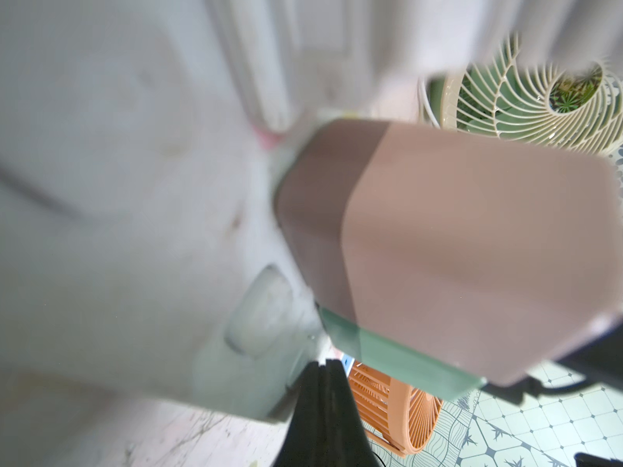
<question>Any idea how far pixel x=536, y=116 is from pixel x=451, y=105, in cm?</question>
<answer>About 8.8 cm.</answer>
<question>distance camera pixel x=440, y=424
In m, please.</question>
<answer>About 0.644 m.</answer>
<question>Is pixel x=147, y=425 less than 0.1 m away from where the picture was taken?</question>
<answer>Yes.</answer>
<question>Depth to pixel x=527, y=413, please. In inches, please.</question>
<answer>About 22.8 in.</answer>
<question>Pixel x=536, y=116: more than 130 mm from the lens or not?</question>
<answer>Yes.</answer>
